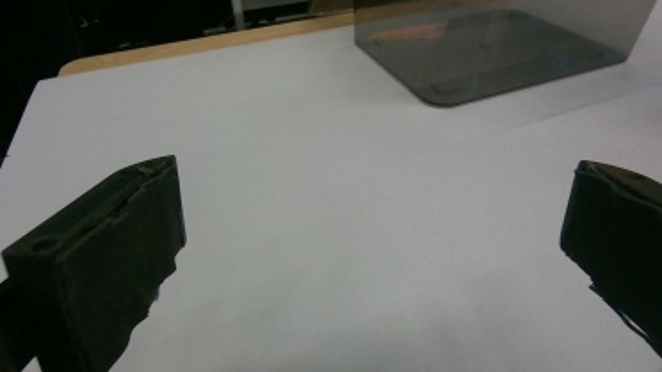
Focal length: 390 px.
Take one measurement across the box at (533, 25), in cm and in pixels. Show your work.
Real size ≈ 25.6 cm
Endpoints: (355, 25), (643, 25)
Size in the image = 643 − 355 = 288 px
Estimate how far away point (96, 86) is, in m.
0.36
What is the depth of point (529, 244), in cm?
20.2
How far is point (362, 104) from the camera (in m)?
0.32
